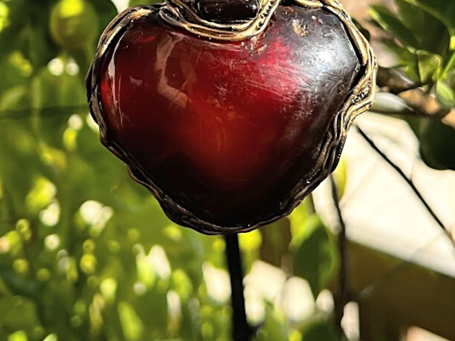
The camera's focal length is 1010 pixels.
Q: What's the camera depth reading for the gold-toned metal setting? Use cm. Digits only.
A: 19.4
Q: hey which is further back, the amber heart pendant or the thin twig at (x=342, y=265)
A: thin twig
